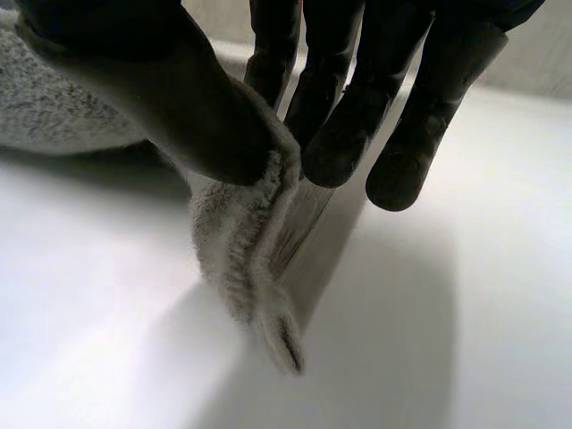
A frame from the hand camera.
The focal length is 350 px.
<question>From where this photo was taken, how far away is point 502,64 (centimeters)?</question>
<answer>Approx. 55 centimeters</answer>
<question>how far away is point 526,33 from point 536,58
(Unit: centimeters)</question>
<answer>Approx. 4 centimeters</answer>
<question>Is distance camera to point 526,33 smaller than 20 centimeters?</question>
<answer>No</answer>
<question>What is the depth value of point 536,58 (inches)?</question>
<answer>Approx. 21 inches</answer>
